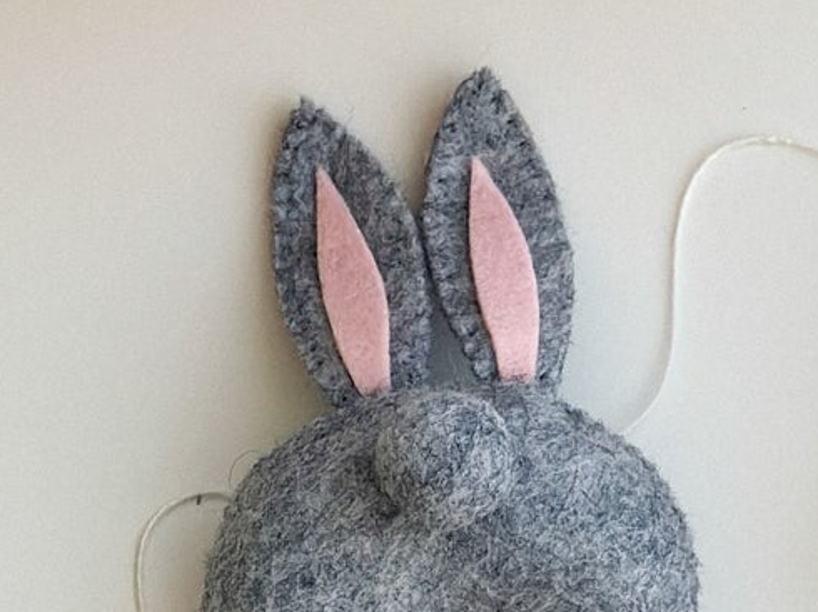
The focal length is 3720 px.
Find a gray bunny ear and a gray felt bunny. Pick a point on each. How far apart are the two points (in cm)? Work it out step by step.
Gray bunny ear: at (496, 239), depth ~ 47.4 cm
Gray felt bunny: at (444, 551), depth ~ 45.9 cm
Difference across the image ~ 4.2 cm
Depth difference = 47.4 - 45.9 = 1.5 cm
Total distance = sqrt(difference across the image**2 + depth difference**2) = sqrt(4.2**2 + 1.5**2) = 4.5 cm
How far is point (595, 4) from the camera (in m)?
0.489
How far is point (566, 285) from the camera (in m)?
0.478
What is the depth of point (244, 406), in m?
0.487
